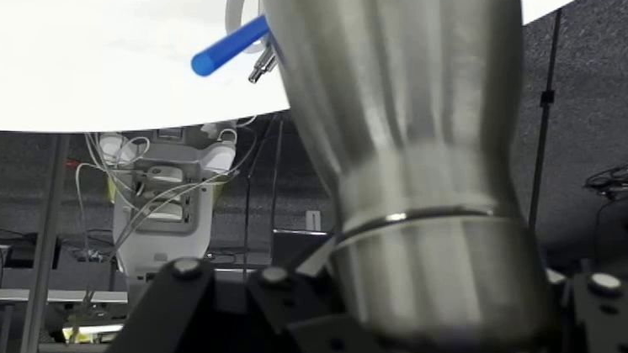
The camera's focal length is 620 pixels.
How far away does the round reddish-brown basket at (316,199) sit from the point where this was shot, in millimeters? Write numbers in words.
Not in view.
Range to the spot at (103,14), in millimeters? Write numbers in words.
Five hundred thirty-one millimetres.
